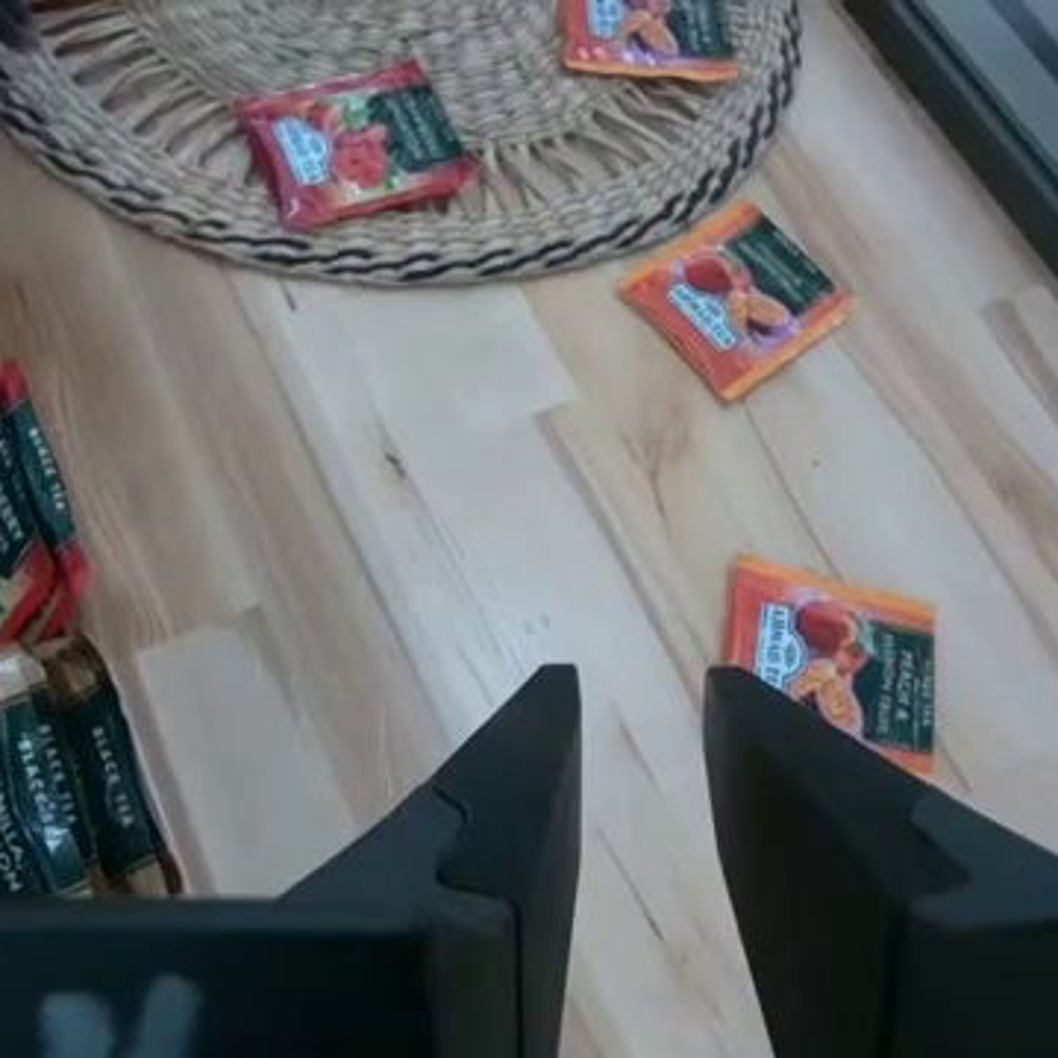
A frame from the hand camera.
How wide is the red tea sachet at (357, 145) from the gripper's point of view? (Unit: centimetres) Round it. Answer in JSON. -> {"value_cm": 7}
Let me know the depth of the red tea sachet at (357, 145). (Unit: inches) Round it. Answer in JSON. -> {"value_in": 14}
